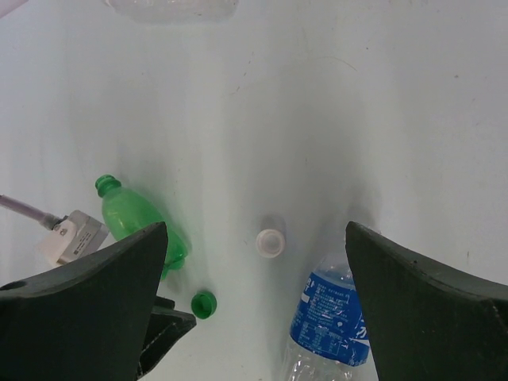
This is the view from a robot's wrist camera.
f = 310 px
The labelled bottle at (327, 348) and the green cap at (203, 305): which one is closer to the gripper's fingertips? Answer: The labelled bottle
Comparing the green bottle at (128, 212) with the white cap at (271, 241), which one lies farther from the fingertips of the gripper? Answer: The green bottle
